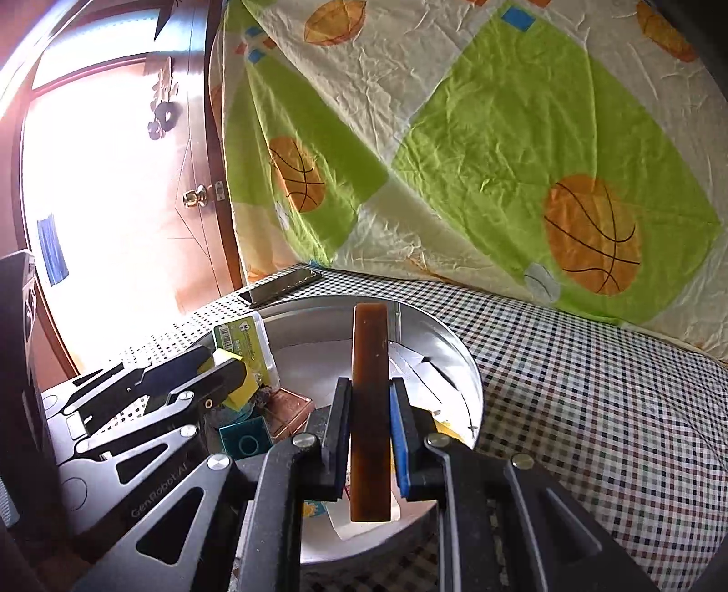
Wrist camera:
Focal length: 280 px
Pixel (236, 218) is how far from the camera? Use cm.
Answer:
59.8
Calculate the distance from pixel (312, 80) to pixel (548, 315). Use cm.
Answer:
56.5
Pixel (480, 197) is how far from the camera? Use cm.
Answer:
33.8
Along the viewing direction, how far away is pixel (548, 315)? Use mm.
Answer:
351
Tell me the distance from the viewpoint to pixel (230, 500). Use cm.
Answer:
5.5
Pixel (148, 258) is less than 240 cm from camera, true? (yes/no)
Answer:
Yes
